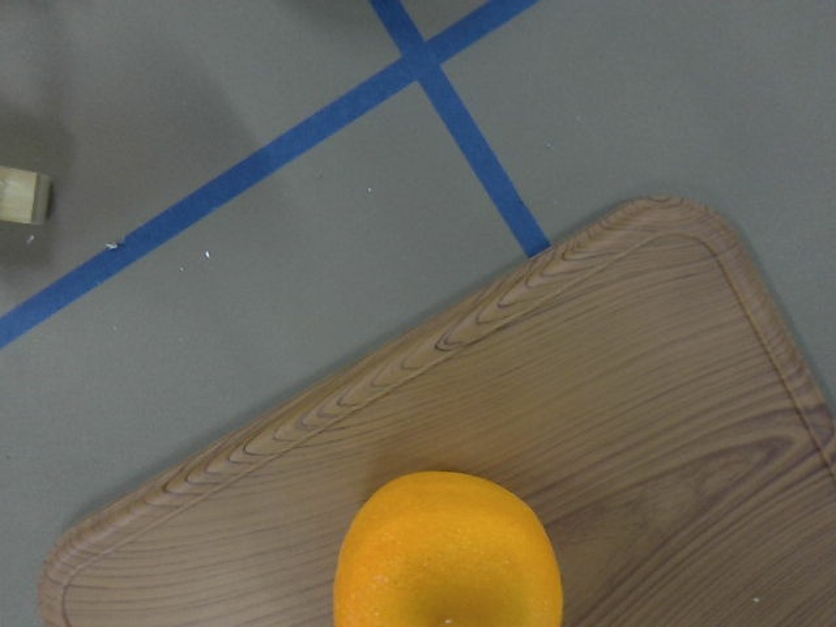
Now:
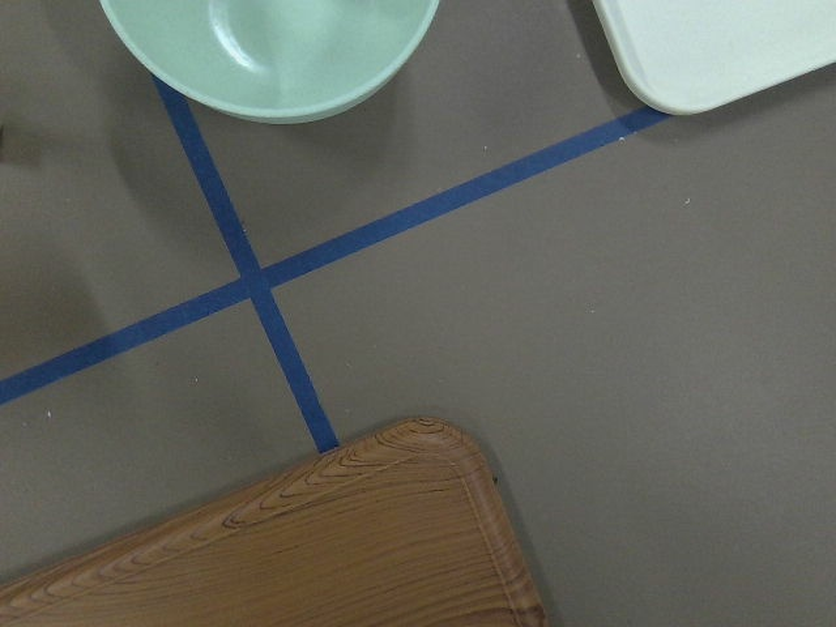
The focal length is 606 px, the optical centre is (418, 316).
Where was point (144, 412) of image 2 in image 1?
[316, 236]
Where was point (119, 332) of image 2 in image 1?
[271, 145]
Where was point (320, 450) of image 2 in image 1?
[529, 253]
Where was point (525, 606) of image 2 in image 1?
[811, 405]
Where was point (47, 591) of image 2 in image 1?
[246, 450]
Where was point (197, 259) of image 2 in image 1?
[348, 40]
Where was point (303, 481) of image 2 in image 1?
[522, 285]
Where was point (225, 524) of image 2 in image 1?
[438, 347]
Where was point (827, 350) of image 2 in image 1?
out of view
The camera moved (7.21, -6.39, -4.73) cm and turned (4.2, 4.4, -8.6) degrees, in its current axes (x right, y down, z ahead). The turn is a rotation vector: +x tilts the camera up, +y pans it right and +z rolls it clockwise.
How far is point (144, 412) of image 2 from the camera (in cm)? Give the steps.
Same point in image 1: (316, 236)
Lens distortion: small
With the camera's turn undone = (316, 236) rotated by (-4.2, -4.4, 8.6) degrees = (279, 262)
Disparity in y = 262 - 412 = -150 px
Pixels from centre = 262 - 316 = -54 px
Depth = (focal length * move down - pixels from centre * move ahead) / disparity = (606 * (-6.39) - (-54) * (-4.73)) / (-150) = (-3872.34 - 255.42) / (-150) = -4127.76 / (-150) = 27.5 cm
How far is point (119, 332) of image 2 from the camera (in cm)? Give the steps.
Same point in image 1: (271, 145)
Lens distortion: small
With the camera's turn undone = (271, 145) rotated by (-4.2, -4.4, 8.6) degrees = (248, 166)
Disparity in y = 166 - 332 = -166 px
Pixels from centre = 166 - 316 = -150 px
Depth = (focal length * move down - pixels from centre * move ahead) / disparity = (606 * (-6.39) - (-150) * (-4.73)) / (-166) = (-3872.34 - 709.5) / (-166) = -4581.84 / (-166) = 27.6 cm
